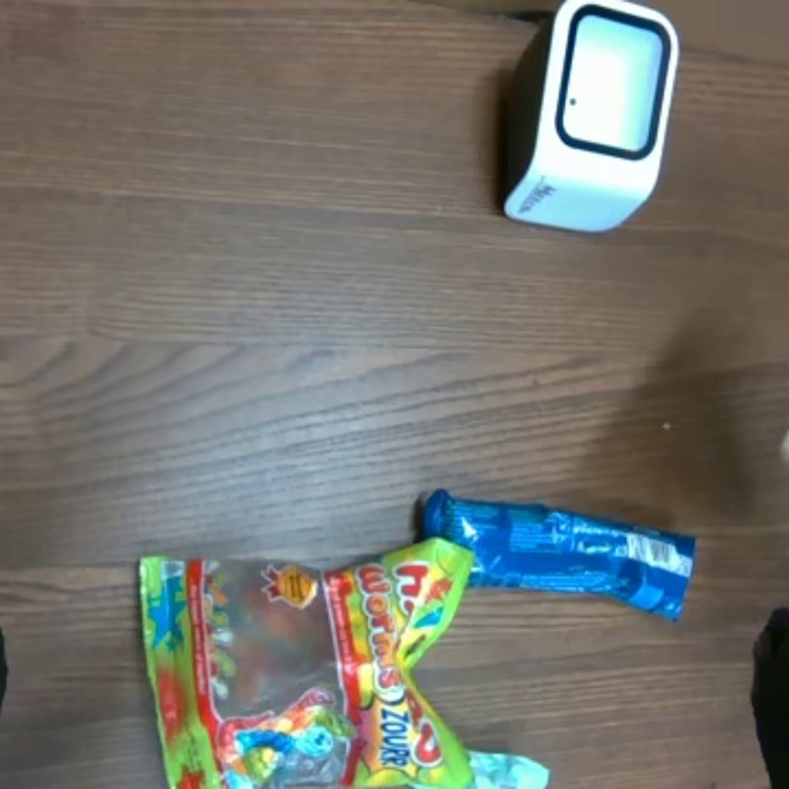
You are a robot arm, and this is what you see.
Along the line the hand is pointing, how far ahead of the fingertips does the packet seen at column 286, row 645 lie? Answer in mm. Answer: 200 millimeters
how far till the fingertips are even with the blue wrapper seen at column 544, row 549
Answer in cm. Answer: 26.6 centimeters
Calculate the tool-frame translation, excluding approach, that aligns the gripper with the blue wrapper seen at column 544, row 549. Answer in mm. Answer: Right by 104 millimeters, down by 193 millimeters
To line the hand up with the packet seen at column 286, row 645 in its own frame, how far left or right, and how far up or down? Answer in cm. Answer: Left by 4.2 centimeters, down by 20.2 centimeters
